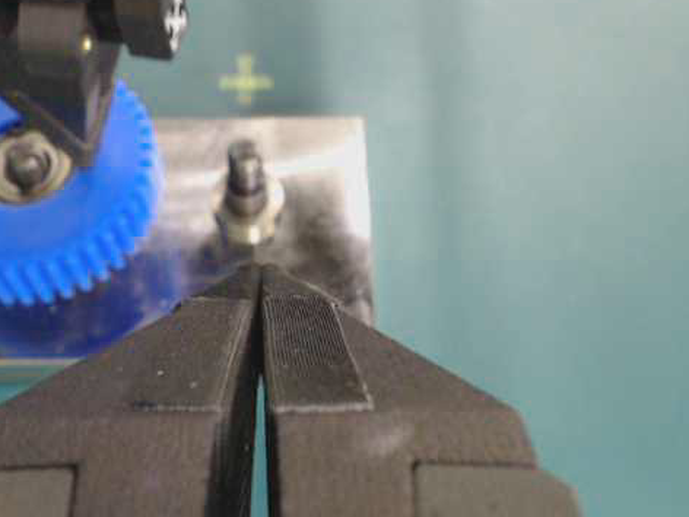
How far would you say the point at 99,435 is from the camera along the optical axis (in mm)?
77

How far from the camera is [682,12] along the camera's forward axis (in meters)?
0.377

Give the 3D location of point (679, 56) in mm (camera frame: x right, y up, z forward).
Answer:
(129, 78, 368)

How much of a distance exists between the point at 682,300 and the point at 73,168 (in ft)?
0.675

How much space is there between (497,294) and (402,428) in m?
0.244

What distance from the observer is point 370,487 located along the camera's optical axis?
74mm

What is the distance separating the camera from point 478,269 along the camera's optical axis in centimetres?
32.3

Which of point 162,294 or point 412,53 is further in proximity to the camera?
point 412,53

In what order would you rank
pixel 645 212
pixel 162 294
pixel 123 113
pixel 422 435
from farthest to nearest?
pixel 645 212
pixel 162 294
pixel 123 113
pixel 422 435

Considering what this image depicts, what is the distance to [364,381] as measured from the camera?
0.301 ft

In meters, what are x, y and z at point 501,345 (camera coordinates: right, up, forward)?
(0.052, -0.029, 0.312)

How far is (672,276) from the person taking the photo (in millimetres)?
327

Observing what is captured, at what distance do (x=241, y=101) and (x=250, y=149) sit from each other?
0.297 ft

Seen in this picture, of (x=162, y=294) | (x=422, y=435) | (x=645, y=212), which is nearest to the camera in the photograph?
(x=422, y=435)

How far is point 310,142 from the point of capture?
32.0cm

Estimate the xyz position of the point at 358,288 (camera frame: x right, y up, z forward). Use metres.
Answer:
(0.004, -0.010, 0.298)

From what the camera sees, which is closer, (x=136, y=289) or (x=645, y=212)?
(x=136, y=289)

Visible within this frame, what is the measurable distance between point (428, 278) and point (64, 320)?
0.399 feet

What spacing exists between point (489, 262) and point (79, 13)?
185 mm

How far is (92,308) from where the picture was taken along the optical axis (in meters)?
0.291

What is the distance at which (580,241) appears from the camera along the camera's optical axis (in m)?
0.330

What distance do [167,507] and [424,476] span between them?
20 mm
